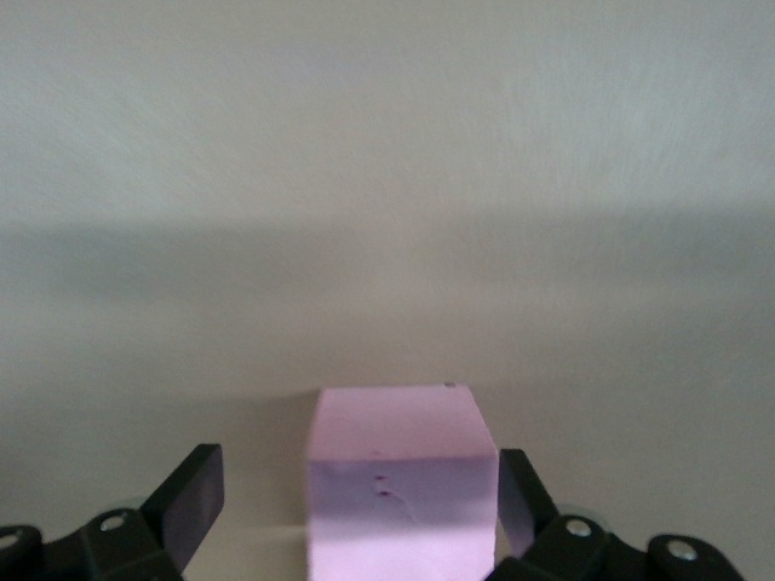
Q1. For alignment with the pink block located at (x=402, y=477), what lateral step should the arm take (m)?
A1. Relative to the jaws, the side-to-side position of the pink block located at (x=402, y=477) is 0.014 m to the right.

